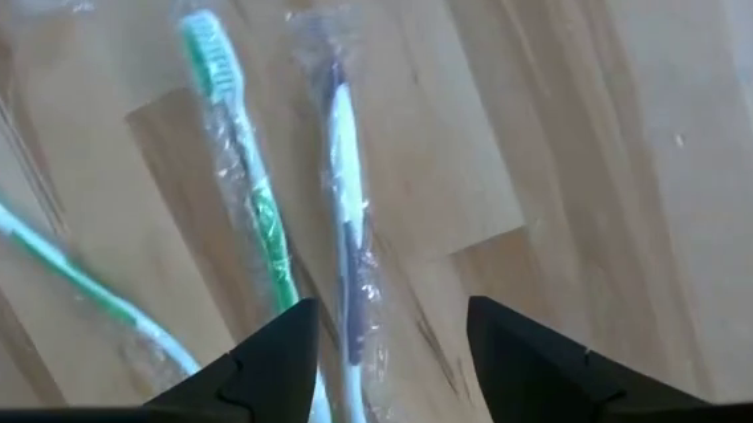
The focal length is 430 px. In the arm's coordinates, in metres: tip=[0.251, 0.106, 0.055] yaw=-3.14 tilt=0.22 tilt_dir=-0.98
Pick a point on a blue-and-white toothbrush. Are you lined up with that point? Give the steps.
Blue-and-white toothbrush: at (346, 171)
Going straight down, the gripper lands at: (406, 255)
Offset right in the image ≈ -0.023 m
Offset up in the image ≈ 0.033 m
Image right, in the arm's axes = (cos(yaw), sin(yaw)) = (cos(-3.14), sin(-3.14)) = (-1.000, -0.002)
Image up, in the arm's axes = (-sin(yaw), cos(yaw)) = (0.002, -1.000)
Move = offset right · image right + offset up · image up = -0.023 · (-1.000, -0.002) + 0.033 · (0.002, -1.000) = (0.023, -0.033) m
New position = tip + move = (0.251, 0.106) + (0.023, -0.033) = (0.274, 0.073) m
Length of the move = √(0.023² + (-0.033)²) = 0.040 m
Lined up (within 0.02 m)? 0.040 ≥ 0.02, so no
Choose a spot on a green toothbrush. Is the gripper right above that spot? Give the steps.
Green toothbrush: at (245, 159)
Going straight down, the gripper lands at: (406, 255)
Offset right in the image ≈ -0.062 m
Offset up in the image ≈ 0.038 m
Image right, in the arm's axes = (cos(yaw), sin(yaw)) = (cos(-3.14), sin(-3.14)) = (-1.000, -0.002)
Image up, in the arm's axes = (-sin(yaw), cos(yaw)) = (0.002, -1.000)
Move = offset right · image right + offset up · image up = -0.062 · (-1.000, -0.002) + 0.038 · (0.002, -1.000) = (0.062, -0.038) m
New position = tip + move = (0.251, 0.106) + (0.062, -0.038) = (0.313, 0.068) m
Length of the move = √(0.062² + (-0.038)²) = 0.073 m
Lined up (within 0.02 m)? 0.073 ≥ 0.02, so no
